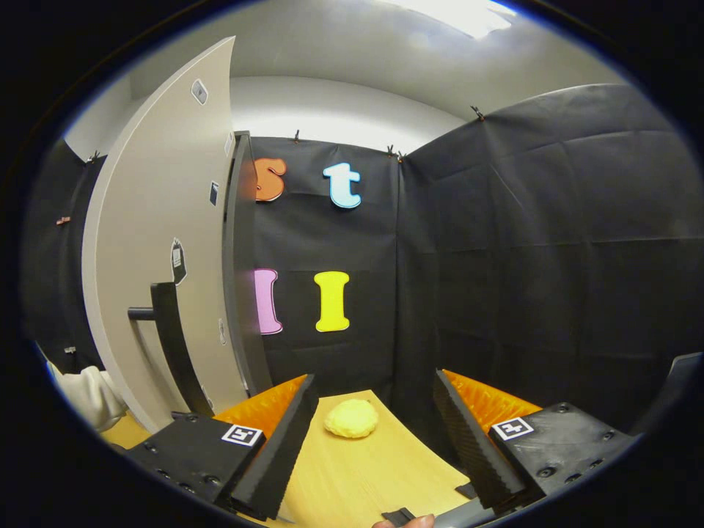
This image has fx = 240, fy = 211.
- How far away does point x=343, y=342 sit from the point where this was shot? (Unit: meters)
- roughly 0.98 m
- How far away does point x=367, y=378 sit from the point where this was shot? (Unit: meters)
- roughly 1.00 m
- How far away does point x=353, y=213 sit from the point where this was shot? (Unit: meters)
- roughly 1.03 m
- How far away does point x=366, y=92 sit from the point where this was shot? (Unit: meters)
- roughly 1.34 m
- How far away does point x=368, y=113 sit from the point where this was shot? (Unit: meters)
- roughly 1.26 m
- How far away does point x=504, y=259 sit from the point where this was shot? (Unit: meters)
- roughly 0.57 m
